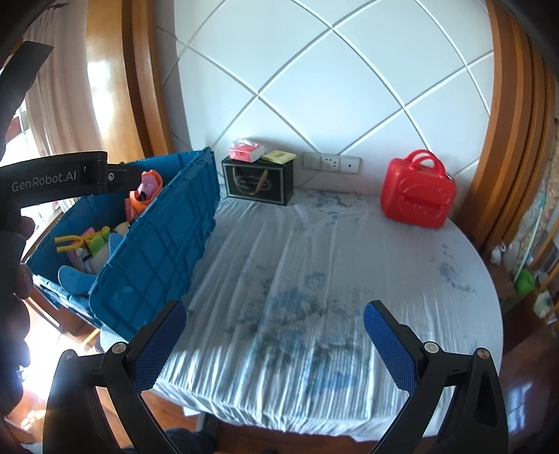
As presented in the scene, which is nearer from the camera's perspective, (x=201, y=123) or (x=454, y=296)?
(x=454, y=296)

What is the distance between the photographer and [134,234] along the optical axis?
32.4 cm

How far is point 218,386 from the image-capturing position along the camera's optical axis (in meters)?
0.392

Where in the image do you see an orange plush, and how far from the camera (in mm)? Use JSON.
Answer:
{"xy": [145, 195], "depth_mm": 505}

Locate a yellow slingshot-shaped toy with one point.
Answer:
(71, 239)

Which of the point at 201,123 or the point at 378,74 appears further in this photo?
the point at 201,123

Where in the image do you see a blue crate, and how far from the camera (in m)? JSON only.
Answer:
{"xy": [164, 244], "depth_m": 0.399}

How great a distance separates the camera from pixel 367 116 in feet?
2.325

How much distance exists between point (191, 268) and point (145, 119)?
77.8cm

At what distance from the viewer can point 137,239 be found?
32.8 cm

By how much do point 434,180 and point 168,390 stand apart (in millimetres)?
1074

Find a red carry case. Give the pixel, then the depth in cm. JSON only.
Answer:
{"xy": [418, 195], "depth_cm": 66.4}

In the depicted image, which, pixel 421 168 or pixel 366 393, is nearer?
pixel 366 393

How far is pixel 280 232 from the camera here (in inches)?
30.10

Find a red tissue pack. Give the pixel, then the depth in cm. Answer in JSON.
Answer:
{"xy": [246, 151], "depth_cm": 77.1}

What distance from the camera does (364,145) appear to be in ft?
2.603

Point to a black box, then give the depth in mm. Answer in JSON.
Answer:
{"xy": [259, 183], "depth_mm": 843}

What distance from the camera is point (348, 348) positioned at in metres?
0.449

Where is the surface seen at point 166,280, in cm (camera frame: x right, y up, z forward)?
(-23.0, -8.9, 40.9)

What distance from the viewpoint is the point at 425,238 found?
704mm

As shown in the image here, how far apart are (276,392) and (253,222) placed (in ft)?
1.940

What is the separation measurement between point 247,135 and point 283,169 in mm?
270

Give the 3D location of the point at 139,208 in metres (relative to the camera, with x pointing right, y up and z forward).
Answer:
(-0.381, 0.086, 0.513)
